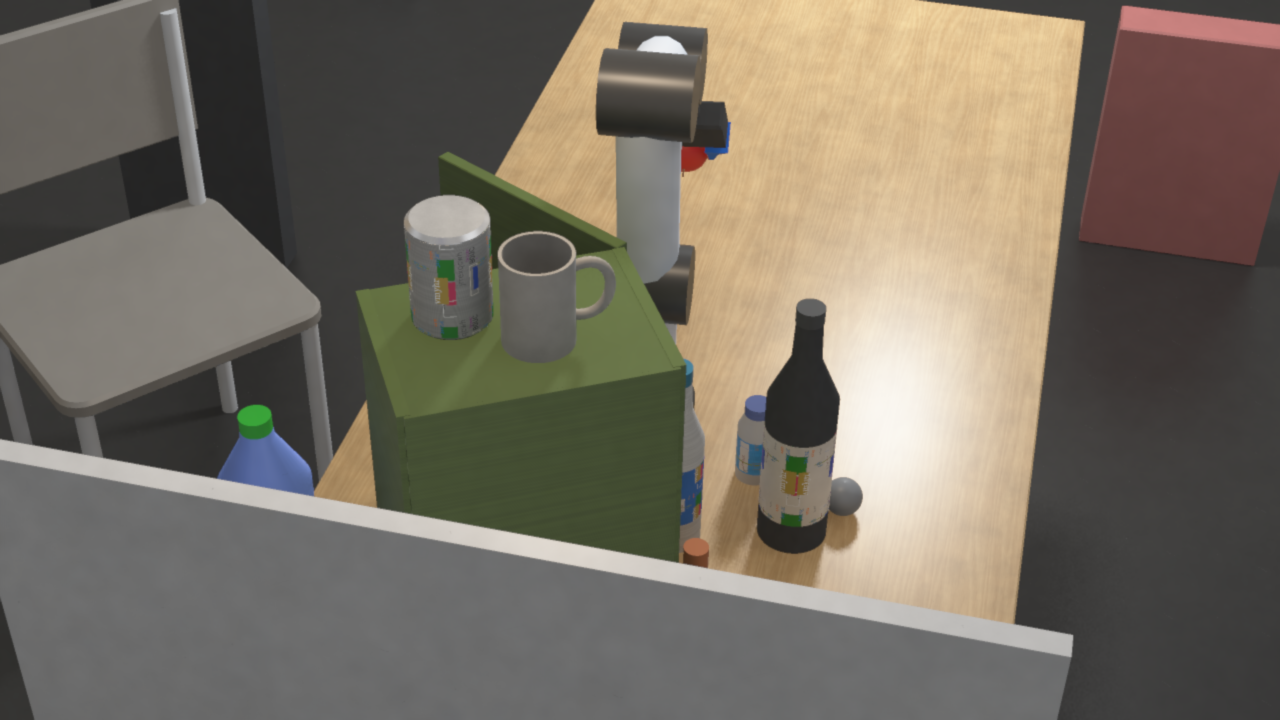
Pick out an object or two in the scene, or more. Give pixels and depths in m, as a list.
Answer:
- bottle (750, 440): 2.036 m
- ball (845, 496): 2.009 m

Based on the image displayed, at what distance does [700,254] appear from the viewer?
2.429 metres

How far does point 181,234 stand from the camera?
308.4 centimetres

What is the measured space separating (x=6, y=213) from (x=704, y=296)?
2.152m

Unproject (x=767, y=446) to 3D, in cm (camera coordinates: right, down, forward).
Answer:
(13.2, 9.0, 192.5)

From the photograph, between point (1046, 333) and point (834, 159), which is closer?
point (1046, 333)

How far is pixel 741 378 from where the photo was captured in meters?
2.225

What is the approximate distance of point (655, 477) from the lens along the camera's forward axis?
169.0 centimetres

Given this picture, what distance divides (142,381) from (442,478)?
1303 mm

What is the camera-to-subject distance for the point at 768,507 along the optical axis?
1.967 metres

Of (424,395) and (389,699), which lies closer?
(389,699)

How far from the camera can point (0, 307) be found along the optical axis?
9.572ft

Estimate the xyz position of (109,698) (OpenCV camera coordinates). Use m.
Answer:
(-0.422, 0.269, 1.476)

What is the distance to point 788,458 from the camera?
1.909 metres

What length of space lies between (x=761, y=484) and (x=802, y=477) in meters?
0.062

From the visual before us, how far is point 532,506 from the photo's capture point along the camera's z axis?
65.58 inches

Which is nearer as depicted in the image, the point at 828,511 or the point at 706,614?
the point at 706,614

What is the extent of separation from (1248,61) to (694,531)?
210.4 cm
